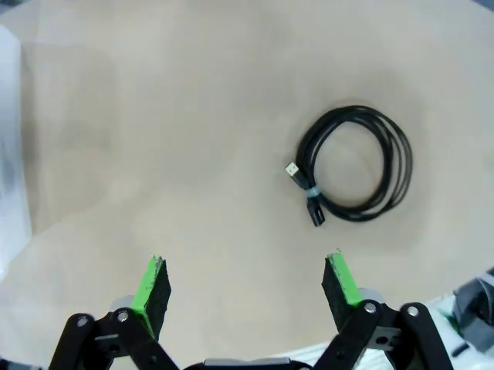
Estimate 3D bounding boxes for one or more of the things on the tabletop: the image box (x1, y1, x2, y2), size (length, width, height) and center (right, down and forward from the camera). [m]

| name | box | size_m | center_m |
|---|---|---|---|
| black USB cable | [286, 106, 413, 227] | [0.204, 0.155, 0.018] | [0.150, -0.027, 0.351] |

